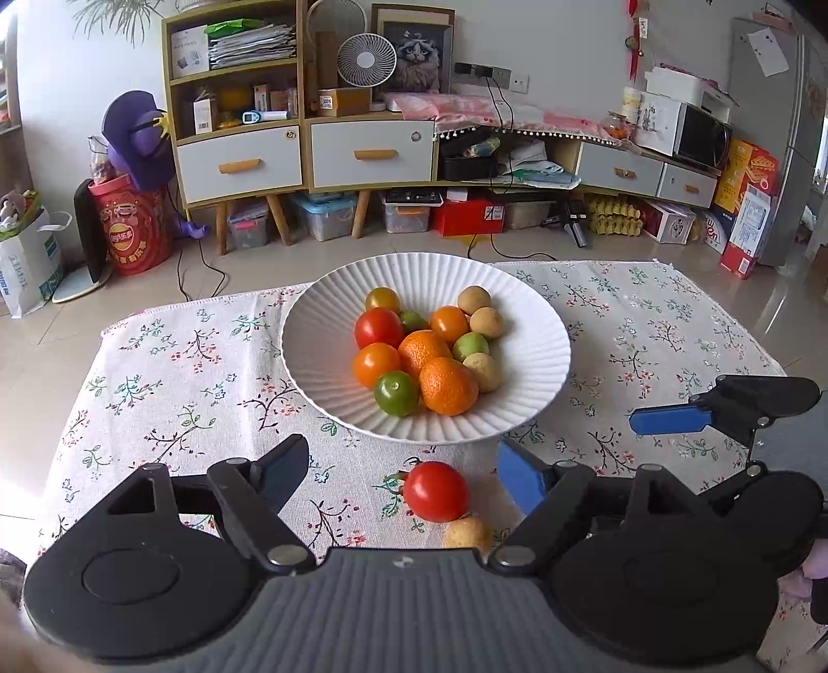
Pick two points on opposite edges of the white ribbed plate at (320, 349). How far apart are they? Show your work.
True span ≈ 19.8 cm
Edge pixels: (281, 348), (570, 348)
Apparent span = 570 - 281 = 289 px
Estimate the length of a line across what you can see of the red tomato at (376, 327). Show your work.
True span ≈ 3.4 cm
Edge pixels: (354, 329), (403, 326)
Apparent span = √((403 - 354)² + (329 - 326)²) = 49 px
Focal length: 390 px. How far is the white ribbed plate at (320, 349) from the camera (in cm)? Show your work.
Depth = focal length × true span / apparent span = 390 × 19.8 / 289 = 26.7 cm
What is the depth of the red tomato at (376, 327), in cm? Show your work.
Depth = focal length × true span / apparent span = 390 × 3.4 / 49 = 27.1 cm
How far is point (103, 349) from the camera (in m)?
0.302
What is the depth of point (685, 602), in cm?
3.6
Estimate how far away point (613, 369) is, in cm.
30.2
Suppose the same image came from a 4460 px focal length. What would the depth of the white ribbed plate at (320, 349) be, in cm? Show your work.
Depth = focal length × true span / apparent span = 4460 × 19.8 / 289 = 305.6 cm
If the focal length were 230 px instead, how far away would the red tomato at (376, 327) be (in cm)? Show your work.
Depth = focal length × true span / apparent span = 230 × 3.4 / 49 = 16.0 cm
